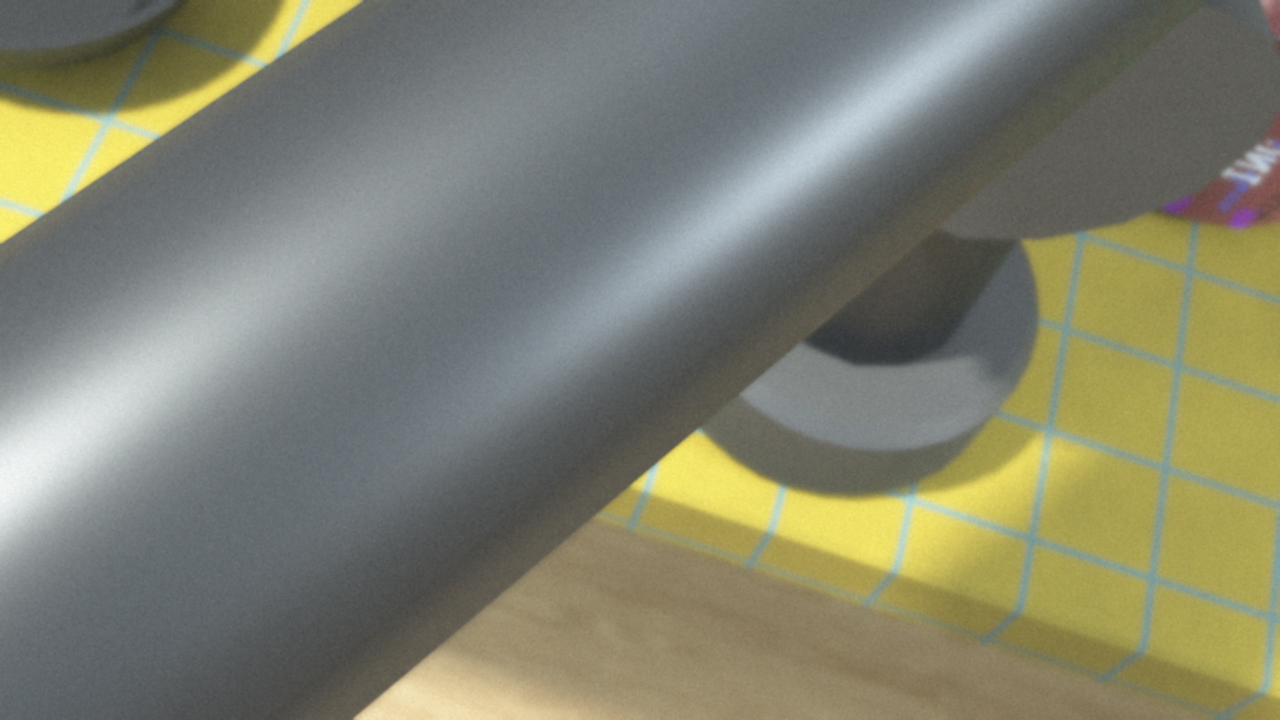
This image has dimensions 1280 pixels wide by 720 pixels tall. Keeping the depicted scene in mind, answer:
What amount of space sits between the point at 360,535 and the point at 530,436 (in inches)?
0.67

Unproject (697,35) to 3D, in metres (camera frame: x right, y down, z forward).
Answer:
(0.005, -0.029, 0.147)

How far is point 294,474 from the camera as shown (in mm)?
132

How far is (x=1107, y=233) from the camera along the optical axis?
18.21 inches

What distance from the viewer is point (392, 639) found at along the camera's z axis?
0.143 meters

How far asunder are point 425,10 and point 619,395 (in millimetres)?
39

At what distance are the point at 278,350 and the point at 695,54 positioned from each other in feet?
0.148

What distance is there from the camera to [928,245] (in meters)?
0.340

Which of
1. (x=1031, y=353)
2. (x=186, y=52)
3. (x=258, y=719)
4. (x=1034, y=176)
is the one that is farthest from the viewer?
(x=186, y=52)

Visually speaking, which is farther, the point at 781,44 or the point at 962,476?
the point at 962,476

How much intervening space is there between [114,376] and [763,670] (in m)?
0.939

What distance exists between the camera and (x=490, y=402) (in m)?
0.139

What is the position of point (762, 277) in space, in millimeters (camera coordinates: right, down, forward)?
(11, -8, 153)

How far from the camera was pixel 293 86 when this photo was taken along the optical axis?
14.6cm

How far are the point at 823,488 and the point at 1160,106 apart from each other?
0.487 ft

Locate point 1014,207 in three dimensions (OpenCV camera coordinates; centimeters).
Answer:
(6.9, -2.8, 30.7)

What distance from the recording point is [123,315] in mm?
132

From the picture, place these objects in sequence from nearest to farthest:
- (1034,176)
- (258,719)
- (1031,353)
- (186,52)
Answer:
(258,719) < (1034,176) < (1031,353) < (186,52)

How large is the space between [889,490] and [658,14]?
0.900ft

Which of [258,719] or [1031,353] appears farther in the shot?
[1031,353]

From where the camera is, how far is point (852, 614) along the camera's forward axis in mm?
1069

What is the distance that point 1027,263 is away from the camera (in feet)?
1.350

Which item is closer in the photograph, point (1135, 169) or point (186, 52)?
point (1135, 169)
